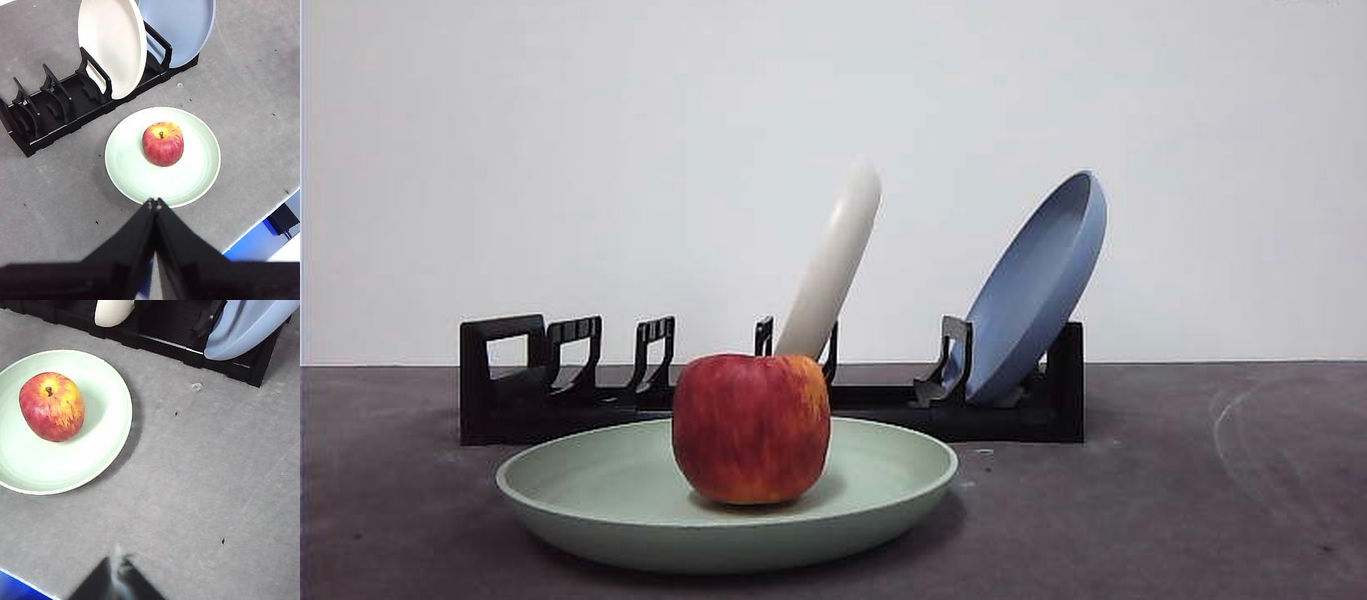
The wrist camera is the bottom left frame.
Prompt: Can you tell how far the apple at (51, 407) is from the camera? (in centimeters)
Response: 39.6 cm

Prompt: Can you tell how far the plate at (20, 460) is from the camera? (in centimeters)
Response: 45.1 cm

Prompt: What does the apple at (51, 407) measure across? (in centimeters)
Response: 6.7 cm

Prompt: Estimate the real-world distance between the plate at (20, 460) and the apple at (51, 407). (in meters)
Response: 0.089 m

